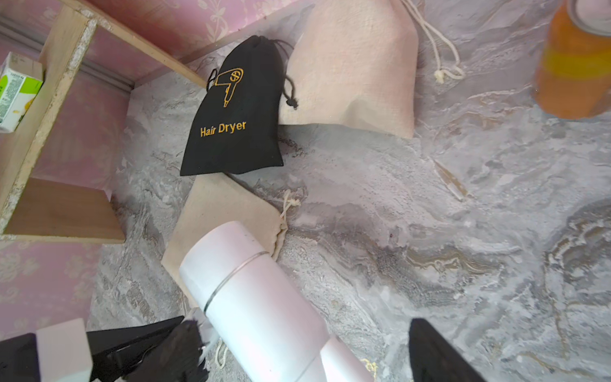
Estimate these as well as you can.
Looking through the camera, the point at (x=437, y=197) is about 31.0 cm away.
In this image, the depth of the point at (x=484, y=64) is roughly 30.7 cm.
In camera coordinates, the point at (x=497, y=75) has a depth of 29.8 cm.
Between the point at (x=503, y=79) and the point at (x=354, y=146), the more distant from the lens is the point at (x=354, y=146).
